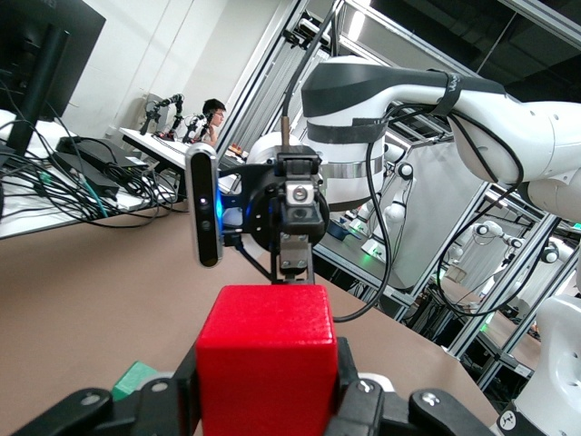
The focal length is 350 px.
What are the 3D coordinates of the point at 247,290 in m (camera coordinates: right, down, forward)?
(-0.020, 0.030, 0.155)

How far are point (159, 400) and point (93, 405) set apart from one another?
1.9 centimetres

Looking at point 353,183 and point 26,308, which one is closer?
point 353,183

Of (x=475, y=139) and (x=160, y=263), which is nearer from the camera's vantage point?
(x=475, y=139)

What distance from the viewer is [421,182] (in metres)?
2.90

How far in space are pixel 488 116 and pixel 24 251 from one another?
703 mm

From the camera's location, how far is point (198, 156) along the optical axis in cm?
26.1

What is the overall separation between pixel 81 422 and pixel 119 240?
74.9cm

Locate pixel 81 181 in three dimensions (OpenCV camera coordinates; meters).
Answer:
(-0.522, -0.100, 0.859)

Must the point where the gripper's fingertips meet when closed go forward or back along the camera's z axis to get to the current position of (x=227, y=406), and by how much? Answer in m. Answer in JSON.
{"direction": "back", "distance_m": 0.043}

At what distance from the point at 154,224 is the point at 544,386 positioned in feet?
3.15

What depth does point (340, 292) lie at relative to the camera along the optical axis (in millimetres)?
1313

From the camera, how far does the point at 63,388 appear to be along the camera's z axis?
1.278 ft

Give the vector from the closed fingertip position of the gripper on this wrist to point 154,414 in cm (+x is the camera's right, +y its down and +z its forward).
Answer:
(-2.8, -0.9, -6.7)

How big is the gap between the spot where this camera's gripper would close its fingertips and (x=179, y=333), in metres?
0.48

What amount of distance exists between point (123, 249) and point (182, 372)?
69.6cm

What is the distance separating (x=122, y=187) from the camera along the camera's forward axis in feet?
3.48

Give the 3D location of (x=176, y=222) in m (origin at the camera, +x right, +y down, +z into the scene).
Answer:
(-0.354, 0.000, 1.066)

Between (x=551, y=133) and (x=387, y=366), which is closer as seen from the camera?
(x=551, y=133)

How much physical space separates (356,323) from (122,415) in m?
1.06

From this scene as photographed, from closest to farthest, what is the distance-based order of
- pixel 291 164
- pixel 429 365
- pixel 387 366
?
pixel 291 164, pixel 387 366, pixel 429 365

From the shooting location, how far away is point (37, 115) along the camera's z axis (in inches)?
32.83

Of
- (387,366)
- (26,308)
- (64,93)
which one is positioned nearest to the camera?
(26,308)

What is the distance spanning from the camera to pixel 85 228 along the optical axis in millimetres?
739

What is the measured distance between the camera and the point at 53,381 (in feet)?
1.28

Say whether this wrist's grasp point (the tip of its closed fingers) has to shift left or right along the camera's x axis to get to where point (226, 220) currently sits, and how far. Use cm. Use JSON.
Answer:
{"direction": "left", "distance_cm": 4.7}

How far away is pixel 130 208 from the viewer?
95.8 cm
